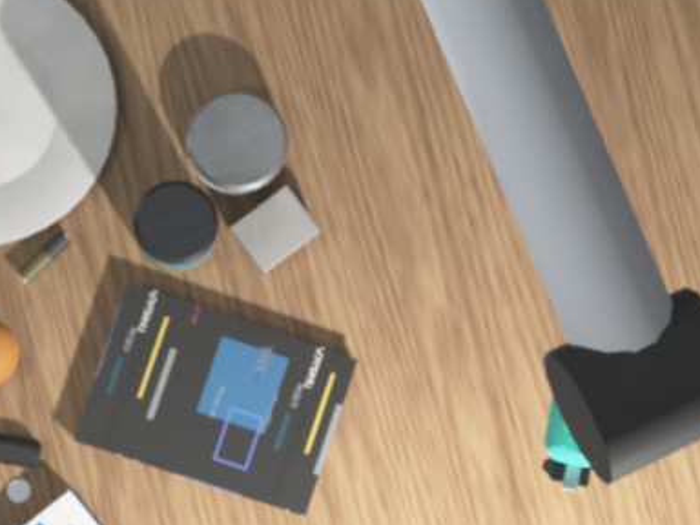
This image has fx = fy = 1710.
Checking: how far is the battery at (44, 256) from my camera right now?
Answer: 1.43 metres
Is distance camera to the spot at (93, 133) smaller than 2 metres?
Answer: yes
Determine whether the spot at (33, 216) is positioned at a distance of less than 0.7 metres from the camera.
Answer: no
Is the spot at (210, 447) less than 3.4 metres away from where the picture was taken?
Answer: yes
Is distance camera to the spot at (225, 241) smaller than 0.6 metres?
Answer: no
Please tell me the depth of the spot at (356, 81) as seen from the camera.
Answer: 1.48 metres
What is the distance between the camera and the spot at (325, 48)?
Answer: 1.48 metres
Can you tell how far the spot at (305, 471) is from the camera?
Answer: 1.44 metres
